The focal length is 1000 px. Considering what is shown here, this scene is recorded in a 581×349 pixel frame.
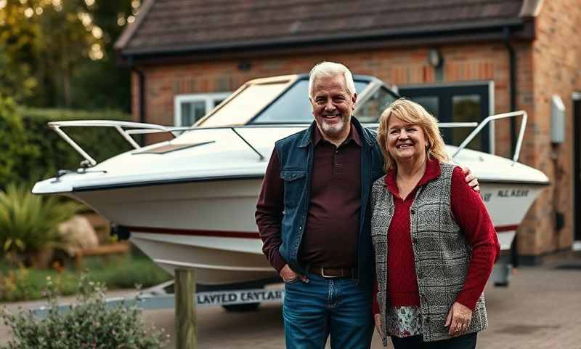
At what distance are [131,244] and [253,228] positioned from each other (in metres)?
7.32

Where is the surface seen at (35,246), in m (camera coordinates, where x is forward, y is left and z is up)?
(12.78, 3.27, -0.92)

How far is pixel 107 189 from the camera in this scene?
750cm

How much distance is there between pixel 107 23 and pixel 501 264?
30.8 metres

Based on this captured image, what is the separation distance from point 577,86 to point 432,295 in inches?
470

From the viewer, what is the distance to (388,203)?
4156 millimetres

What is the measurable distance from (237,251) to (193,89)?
8.10 m

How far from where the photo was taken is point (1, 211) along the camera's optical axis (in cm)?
1265

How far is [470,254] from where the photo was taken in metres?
4.06

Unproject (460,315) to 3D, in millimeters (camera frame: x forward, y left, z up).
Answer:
(3977, -680, -561)

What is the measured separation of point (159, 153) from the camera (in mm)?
7914

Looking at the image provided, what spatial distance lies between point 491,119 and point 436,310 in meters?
4.50

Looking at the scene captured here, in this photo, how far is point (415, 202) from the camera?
4.08m

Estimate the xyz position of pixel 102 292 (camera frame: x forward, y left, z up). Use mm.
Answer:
(6691, 1261, -793)

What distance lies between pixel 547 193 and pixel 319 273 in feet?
32.5

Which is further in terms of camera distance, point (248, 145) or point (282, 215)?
point (248, 145)

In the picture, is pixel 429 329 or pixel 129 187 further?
pixel 129 187

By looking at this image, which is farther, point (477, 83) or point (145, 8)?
point (145, 8)

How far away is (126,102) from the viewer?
1258 inches

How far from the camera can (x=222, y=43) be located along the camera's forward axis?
1530cm

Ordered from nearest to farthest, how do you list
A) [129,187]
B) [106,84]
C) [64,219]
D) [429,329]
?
[429,329]
[129,187]
[64,219]
[106,84]

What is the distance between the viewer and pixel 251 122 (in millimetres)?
8570

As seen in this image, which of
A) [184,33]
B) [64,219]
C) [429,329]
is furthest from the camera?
[184,33]
